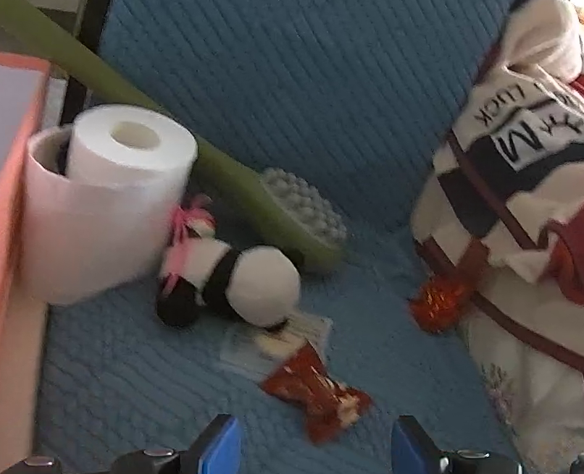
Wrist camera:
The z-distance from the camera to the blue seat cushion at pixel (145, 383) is 34.2 cm.
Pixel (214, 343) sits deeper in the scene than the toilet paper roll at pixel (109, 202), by 6.1 cm.
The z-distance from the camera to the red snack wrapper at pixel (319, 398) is 36.5 cm.
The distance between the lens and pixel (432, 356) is 47.6 cm.
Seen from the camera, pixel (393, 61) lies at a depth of 50.1 cm.
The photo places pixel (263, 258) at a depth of 39.5 cm.
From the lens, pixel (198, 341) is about 39.0 cm away.
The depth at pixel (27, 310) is 34.9 cm.
